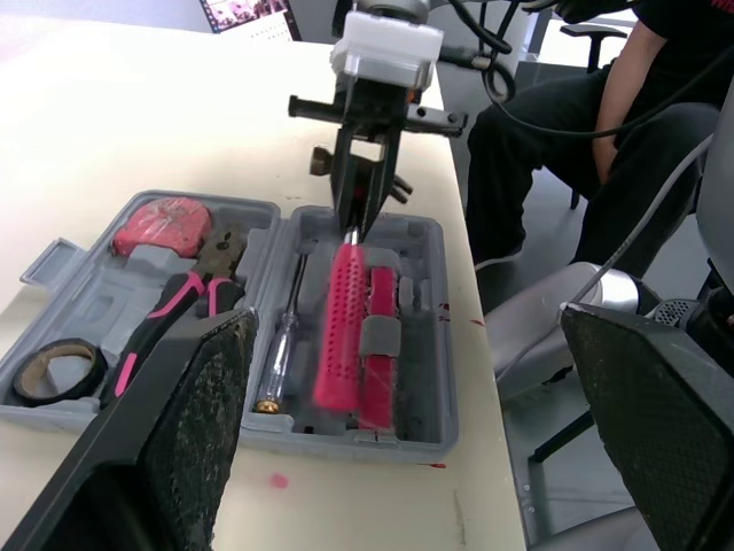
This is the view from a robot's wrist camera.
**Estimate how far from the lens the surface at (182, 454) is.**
roughly 65 mm

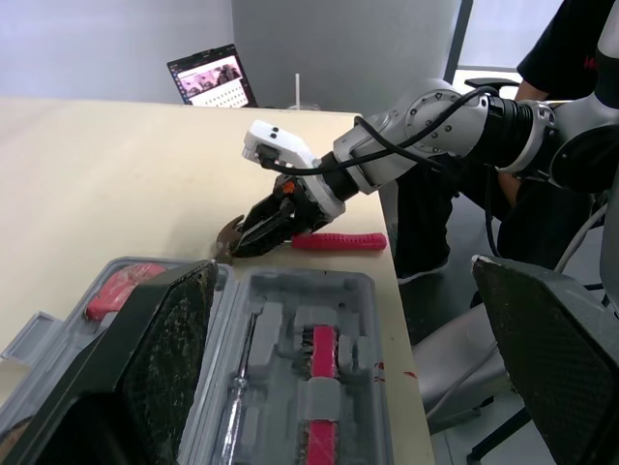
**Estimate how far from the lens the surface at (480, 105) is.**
roughly 300 mm

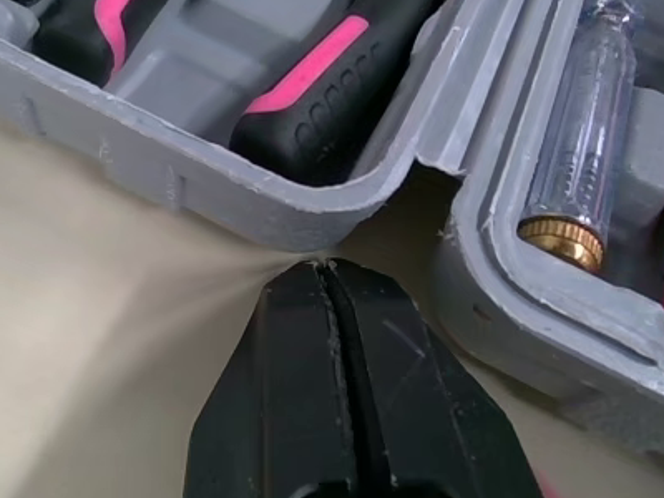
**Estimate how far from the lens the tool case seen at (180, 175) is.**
roughly 86 mm

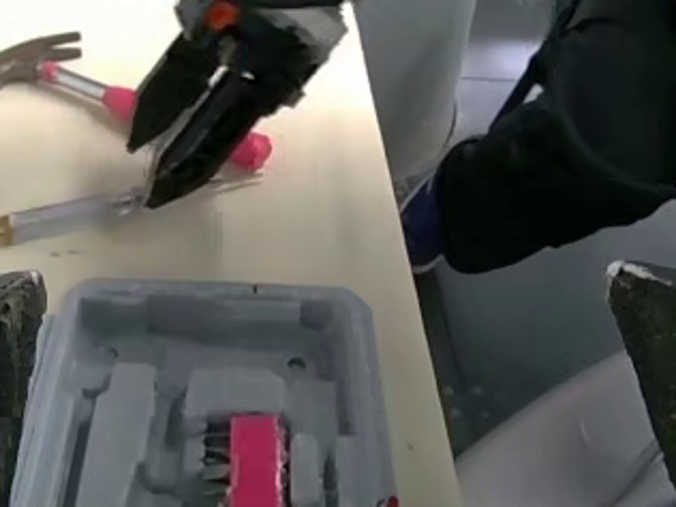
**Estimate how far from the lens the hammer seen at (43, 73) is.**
roughly 461 mm

